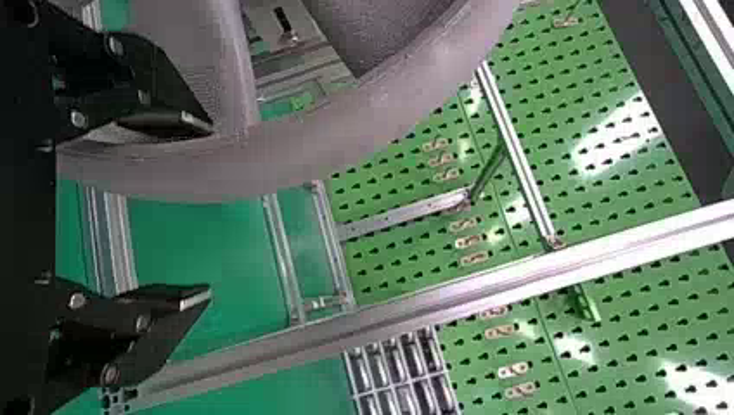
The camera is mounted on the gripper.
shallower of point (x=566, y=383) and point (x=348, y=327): Point (x=348, y=327)
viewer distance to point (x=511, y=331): 981 mm
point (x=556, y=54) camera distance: 1126 mm
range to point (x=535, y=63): 1128 mm
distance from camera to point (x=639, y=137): 1046 mm
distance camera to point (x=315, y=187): 1089 mm
